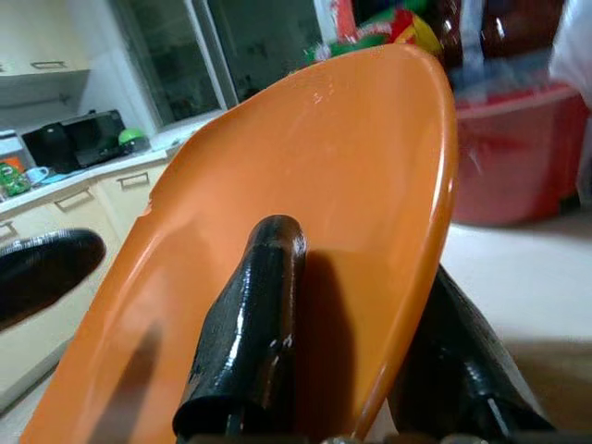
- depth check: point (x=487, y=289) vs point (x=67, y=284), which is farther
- point (x=487, y=289)
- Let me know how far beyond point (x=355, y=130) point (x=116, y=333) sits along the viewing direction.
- 2.5 inches
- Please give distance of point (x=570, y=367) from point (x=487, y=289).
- 2.3 inches
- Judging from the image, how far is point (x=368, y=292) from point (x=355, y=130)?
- 2.5 inches
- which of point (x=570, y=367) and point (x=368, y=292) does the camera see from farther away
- point (x=570, y=367)
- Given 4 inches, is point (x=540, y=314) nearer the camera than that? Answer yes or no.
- no
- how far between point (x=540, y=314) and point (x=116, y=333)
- 7.8 inches
